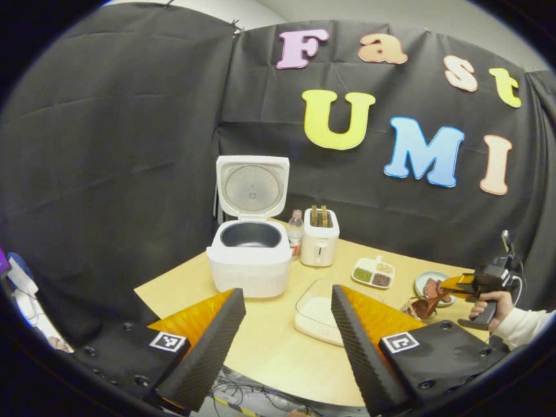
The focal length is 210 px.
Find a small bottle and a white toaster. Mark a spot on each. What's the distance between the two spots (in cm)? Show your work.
Small bottle: at (295, 233), depth ≈ 79.4 cm
White toaster: at (319, 246), depth ≈ 75.6 cm
Gap in the image plane ≈ 10.3 cm
Depth gap = 79.4 - 75.6 = 3.8 cm
Straight-line distance = √(gap in the image plane² + depth gap²) = √(10.3² + 3.8²) = 11.0 cm
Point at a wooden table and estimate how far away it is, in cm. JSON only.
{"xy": [263, 350], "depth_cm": 40.4}
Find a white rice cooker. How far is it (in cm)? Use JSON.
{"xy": [250, 261], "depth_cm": 53.3}
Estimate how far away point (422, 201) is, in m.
0.862
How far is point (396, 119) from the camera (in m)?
0.793
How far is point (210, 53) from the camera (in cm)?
90.5
